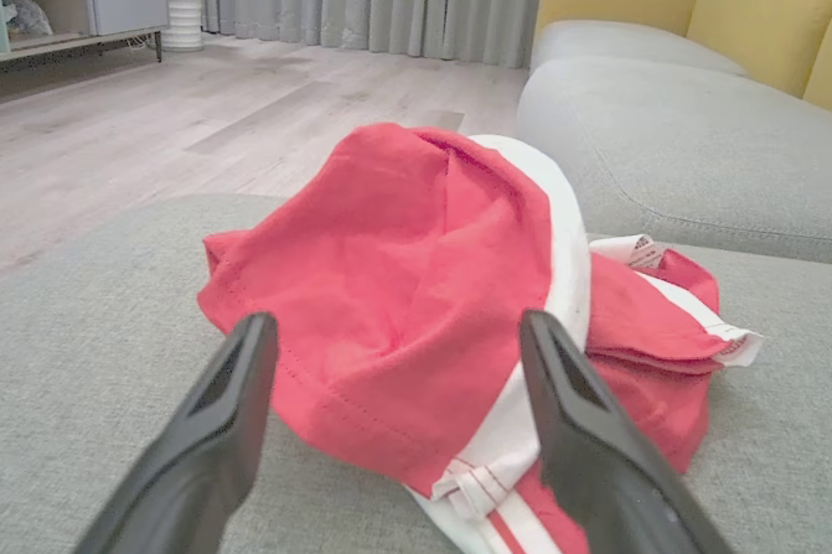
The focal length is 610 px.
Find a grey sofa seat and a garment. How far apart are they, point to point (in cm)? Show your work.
Grey sofa seat: pixel (706, 160), depth ≈ 71.1 cm
Garment: pixel (397, 265), depth ≈ 22.3 cm
Offset in the image plane ≈ 39.3 cm
Depth offset = 71.1 − 22.3 = 48.8 cm
Distance = √(offset in the image plane² + depth offset²) = √(39.3² + 48.8²) = 62.7 cm
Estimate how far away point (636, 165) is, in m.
0.724
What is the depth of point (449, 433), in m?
0.196
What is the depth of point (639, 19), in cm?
256.2
